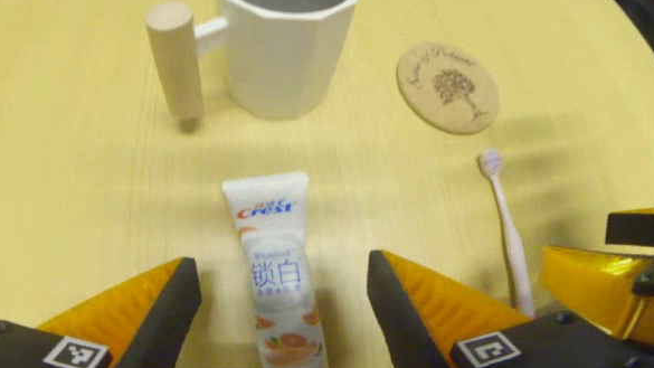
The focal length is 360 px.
[INFO] point x=88, y=216 depth estimate: 200 mm.
[INFO] distance camera to point x=150, y=201: 213 mm.
[INFO] range point x=173, y=156 to point x=150, y=201: 40 mm.
[INFO] depth to point x=164, y=261: 202 mm.
